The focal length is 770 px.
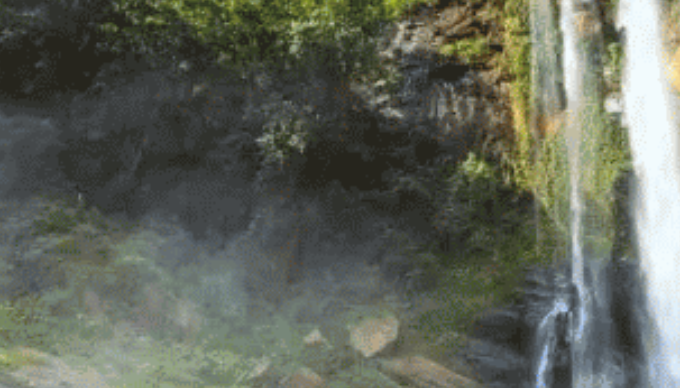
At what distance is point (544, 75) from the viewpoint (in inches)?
730

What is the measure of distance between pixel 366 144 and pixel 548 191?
201 inches

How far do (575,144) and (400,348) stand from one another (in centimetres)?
633

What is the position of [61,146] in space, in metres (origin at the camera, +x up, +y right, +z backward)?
(1.32, -7.26, -22.12)

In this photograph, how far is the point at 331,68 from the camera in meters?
20.3

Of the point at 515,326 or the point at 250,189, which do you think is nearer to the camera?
the point at 515,326

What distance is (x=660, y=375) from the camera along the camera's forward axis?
645 inches

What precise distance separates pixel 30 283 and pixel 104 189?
378 cm

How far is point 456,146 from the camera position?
2042 cm

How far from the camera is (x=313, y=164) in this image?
20106mm

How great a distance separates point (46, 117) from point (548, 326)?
573 inches

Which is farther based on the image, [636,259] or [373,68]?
[373,68]

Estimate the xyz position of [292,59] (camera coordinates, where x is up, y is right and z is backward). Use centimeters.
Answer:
(352, -115, -2042)

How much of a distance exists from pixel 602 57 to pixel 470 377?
7879 millimetres

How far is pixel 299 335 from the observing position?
18.0m

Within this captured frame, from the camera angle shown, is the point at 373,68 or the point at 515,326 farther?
the point at 373,68

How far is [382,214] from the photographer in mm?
20243

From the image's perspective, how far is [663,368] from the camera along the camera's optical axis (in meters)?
16.4

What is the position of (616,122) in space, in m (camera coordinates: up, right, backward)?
(1.65, 6.38, -17.09)

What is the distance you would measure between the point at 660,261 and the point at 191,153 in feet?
40.4

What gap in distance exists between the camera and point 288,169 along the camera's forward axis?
1986 centimetres
